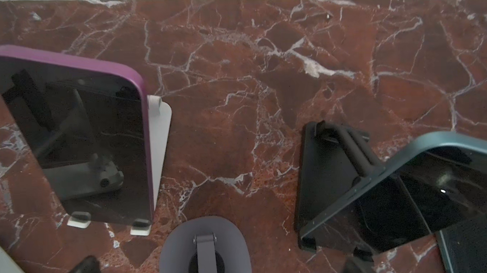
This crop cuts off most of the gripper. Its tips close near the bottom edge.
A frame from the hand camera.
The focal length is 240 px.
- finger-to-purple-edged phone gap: 0.097 m
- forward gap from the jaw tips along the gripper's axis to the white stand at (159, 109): 0.164 m
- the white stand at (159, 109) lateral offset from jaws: Left 0.056 m
